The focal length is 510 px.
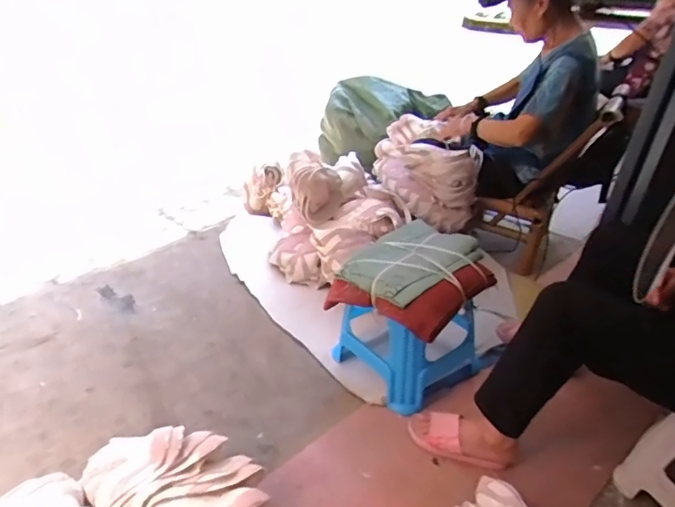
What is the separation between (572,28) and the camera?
4.735ft

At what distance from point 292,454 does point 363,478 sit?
0.194 metres

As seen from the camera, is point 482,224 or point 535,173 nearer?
point 535,173

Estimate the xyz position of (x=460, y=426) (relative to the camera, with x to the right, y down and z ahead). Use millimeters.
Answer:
(280, 392, 1154)

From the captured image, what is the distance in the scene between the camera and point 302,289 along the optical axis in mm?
1664

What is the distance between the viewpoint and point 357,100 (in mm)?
2208

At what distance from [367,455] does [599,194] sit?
1090 millimetres

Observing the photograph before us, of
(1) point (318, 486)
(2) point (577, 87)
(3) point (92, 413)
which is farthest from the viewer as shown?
(2) point (577, 87)

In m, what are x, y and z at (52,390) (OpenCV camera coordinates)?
(-0.746, 0.358, 1.331)

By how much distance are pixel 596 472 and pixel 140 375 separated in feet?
3.795

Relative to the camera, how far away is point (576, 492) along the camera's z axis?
1097 millimetres

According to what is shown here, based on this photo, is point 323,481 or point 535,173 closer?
point 323,481

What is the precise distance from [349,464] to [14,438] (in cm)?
79.1

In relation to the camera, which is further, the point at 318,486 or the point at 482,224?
the point at 482,224

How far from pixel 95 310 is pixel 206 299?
14.00 inches

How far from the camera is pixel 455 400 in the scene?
1.296 meters

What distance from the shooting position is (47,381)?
1.359 m

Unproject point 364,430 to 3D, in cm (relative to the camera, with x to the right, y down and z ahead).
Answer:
(6.4, 42.4, 121.8)

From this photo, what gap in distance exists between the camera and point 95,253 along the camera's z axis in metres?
2.227

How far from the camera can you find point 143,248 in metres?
2.051

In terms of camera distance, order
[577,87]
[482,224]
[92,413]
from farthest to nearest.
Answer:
[482,224], [577,87], [92,413]

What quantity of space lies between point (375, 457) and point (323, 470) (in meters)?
0.127

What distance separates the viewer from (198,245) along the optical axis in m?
2.001
